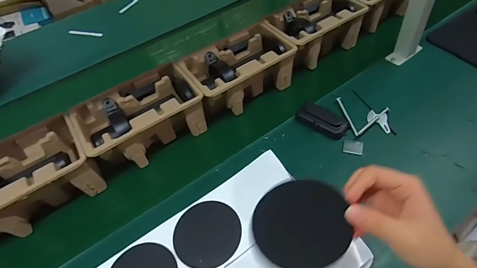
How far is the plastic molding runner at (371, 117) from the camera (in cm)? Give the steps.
Edges: (336, 98), (389, 110)
Actual span ≈ 11.4 cm
Span in the image = sqrt((389 - 336)^2 + (110 - 98)^2) = 54 px
Focal length ≈ 300 px
Distance = focal length * actual span / span in the image = 300 * 11.4 / 54 = 63.3 cm
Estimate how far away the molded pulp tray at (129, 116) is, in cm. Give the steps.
Edges: (83, 150), (202, 93)
Actual span ≈ 26.8 cm
Span in the image = sqrt((202 - 83)^2 + (150 - 93)^2) = 132 px
Distance = focal length * actual span / span in the image = 300 * 26.8 / 132 = 60.9 cm
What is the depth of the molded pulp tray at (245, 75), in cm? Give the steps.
Edges: (203, 100), (296, 46)
Actual span ≈ 24.2 cm
Span in the image = sqrt((296 - 203)^2 + (100 - 46)^2) = 108 px
Distance = focal length * actual span / span in the image = 300 * 24.2 / 108 = 67.2 cm
